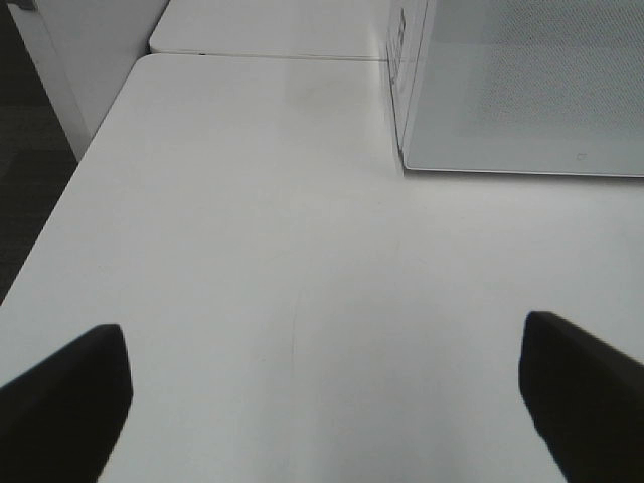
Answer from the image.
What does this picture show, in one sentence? It shows a bare, whitish surface seen from between two dark gripper fingers, with a grey panel at the upper right.
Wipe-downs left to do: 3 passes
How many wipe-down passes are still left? 3 passes
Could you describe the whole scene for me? A broad, pale, empty surface fills most of the view, with a grey panel standing at the upper right and a dark area at the left edge. Two dark, rounded shapes, probably the gripper's fingers, reach in from the lower corners.
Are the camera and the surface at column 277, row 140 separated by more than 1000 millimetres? No.
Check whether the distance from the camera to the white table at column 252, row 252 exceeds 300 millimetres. Yes.
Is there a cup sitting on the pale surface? No, there isn't.
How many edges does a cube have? Twelve edges
